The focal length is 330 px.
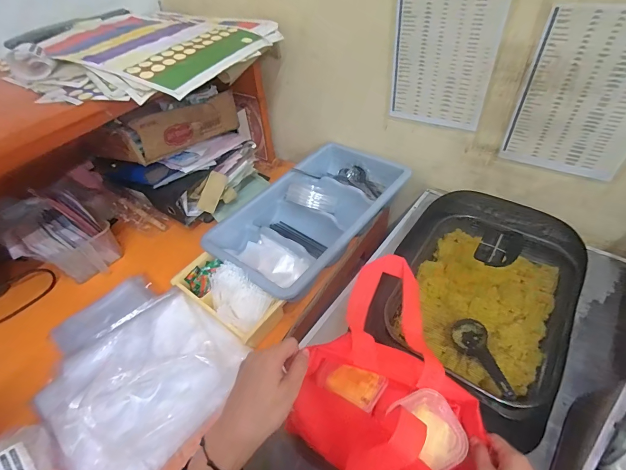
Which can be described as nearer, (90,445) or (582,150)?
(90,445)

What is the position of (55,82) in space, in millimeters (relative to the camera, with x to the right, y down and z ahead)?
(-470, -279, 601)

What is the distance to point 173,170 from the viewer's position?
0.851 metres

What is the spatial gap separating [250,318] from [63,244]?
0.447 meters

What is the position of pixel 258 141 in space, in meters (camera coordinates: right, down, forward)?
(-0.173, -0.296, 1.038)

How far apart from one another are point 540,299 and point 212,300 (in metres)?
0.613

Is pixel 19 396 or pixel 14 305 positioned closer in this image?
pixel 19 396

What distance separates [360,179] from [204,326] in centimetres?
55.8

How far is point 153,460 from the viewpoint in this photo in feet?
1.646

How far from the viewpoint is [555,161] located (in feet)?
2.210

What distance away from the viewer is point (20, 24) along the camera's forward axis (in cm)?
78.9

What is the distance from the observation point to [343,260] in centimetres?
76.9

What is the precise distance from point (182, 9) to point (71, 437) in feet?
3.763

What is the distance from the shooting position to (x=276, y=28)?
2.640 feet

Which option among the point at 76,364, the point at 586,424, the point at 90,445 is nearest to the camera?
the point at 586,424

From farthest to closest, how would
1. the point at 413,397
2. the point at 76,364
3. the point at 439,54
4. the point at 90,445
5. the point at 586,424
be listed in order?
the point at 439,54 → the point at 76,364 → the point at 90,445 → the point at 586,424 → the point at 413,397

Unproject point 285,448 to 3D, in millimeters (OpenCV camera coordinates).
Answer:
(-41, 318, 491)

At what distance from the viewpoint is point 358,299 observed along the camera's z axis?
472 millimetres

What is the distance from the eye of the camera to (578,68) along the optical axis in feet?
1.852

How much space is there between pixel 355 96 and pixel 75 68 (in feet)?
1.978

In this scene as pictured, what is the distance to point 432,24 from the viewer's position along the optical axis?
2.115 ft

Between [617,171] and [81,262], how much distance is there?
44.39 inches

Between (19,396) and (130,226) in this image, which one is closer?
(19,396)
